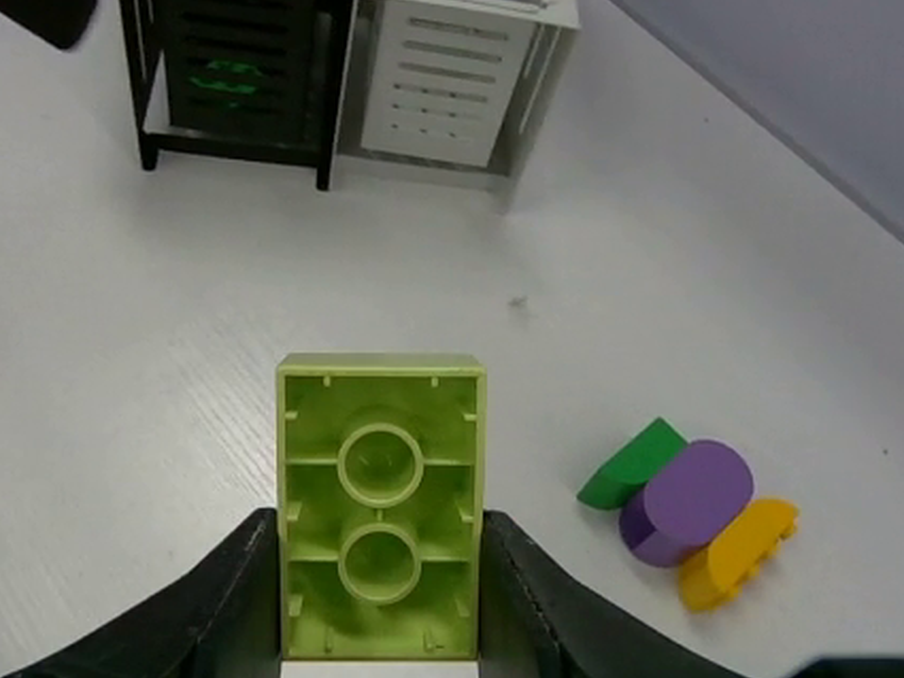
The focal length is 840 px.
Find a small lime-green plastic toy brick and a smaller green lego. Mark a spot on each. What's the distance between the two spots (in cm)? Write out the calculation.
Small lime-green plastic toy brick: pixel (377, 430), depth ≈ 12.7 cm
Smaller green lego: pixel (656, 445), depth ≈ 39.5 cm
Offset across the image ≈ 13.2 cm
Depth offset = 39.5 − 12.7 = 26.8 cm
Straight-line distance = √(offset across the image² + depth offset²) = √(13.2² + 26.8²) = 29.9 cm
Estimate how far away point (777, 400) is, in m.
0.458
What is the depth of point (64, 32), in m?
0.156
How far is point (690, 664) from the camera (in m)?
0.079
